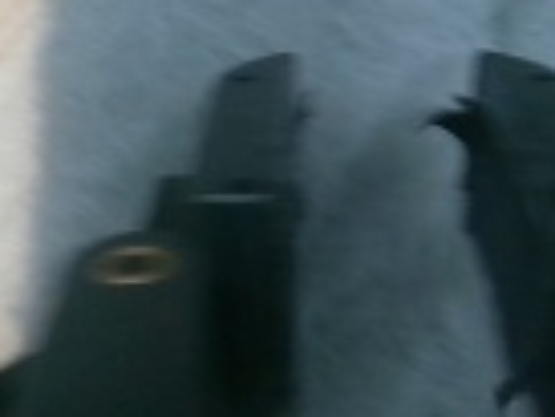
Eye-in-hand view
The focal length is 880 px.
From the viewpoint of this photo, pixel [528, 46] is 5.3 inches away.
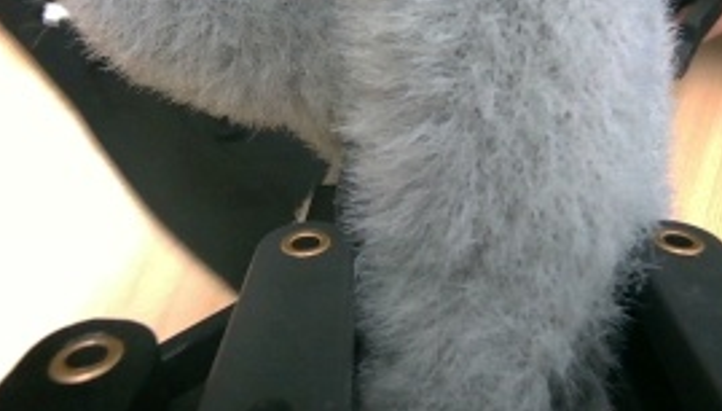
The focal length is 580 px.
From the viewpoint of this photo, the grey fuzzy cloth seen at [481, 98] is 2.8 inches away.
